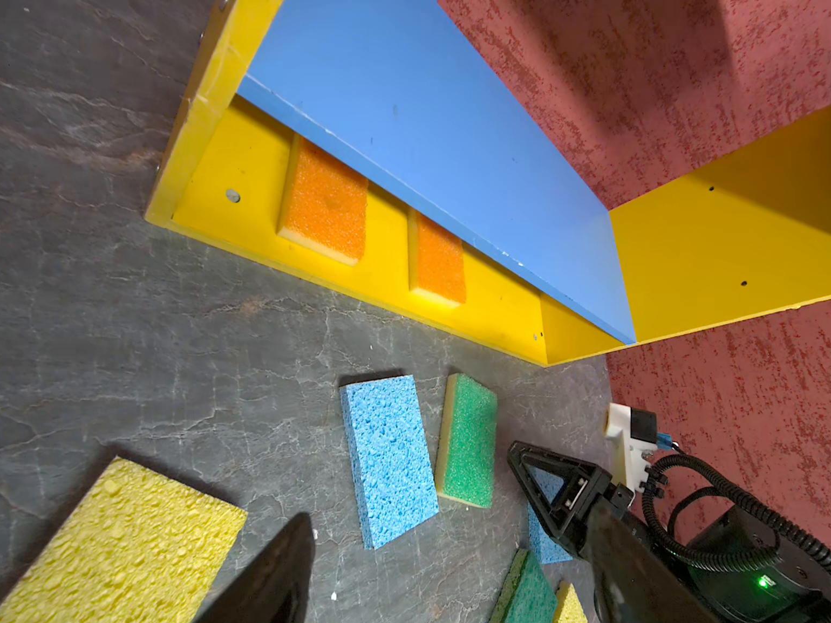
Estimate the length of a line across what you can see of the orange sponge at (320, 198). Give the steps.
True size ≈ 7.0 cm
Edge pixels: (284, 192), (365, 206)
Size in the image = √((365 − 284)² + (206 − 192)²) = 82 px
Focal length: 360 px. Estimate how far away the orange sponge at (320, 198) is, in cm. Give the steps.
Depth = focal length × true size / size in the image = 360 × 7.0 / 82 = 30.7 cm
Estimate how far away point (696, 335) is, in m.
0.748
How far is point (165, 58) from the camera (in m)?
0.273
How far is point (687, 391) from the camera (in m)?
0.732
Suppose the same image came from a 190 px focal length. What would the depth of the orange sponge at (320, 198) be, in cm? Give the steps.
Depth = focal length × true size / size in the image = 190 × 7.0 / 82 = 16.2 cm
